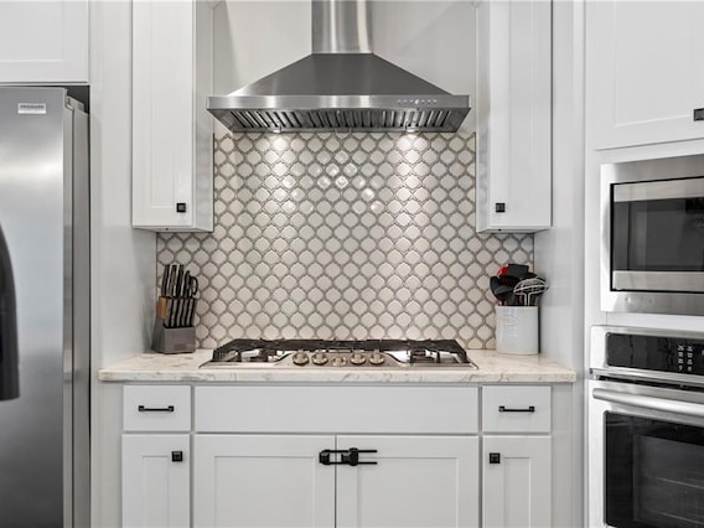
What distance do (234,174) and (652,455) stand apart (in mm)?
1955

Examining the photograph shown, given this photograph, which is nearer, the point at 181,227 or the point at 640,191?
the point at 640,191

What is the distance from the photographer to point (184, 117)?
2.31m

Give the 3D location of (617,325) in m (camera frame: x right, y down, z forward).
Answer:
(0.87, 0.20, 1.92)

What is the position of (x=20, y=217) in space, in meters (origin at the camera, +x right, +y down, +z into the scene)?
(-1.05, -0.15, 1.89)

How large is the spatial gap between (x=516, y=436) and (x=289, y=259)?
1219mm

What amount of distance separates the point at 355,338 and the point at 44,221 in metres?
1.34

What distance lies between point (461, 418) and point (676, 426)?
656 mm

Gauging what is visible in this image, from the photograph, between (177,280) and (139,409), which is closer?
(139,409)

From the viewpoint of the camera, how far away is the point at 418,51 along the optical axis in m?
2.63

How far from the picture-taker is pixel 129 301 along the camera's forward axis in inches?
91.6

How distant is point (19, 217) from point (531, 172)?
181cm

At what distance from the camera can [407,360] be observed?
2.20 m

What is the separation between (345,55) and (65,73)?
1.06m

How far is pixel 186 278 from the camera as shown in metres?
2.48

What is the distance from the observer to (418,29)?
2.63 m

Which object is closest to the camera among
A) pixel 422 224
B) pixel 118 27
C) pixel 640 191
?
pixel 640 191

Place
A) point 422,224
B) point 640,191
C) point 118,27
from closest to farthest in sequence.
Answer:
point 640,191
point 118,27
point 422,224

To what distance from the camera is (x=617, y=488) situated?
1.89m

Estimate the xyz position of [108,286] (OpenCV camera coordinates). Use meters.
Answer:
(-0.88, 0.08, 2.14)

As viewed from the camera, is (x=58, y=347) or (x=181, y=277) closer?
(x=58, y=347)

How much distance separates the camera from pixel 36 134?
190 cm

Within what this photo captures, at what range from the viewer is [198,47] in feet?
7.88
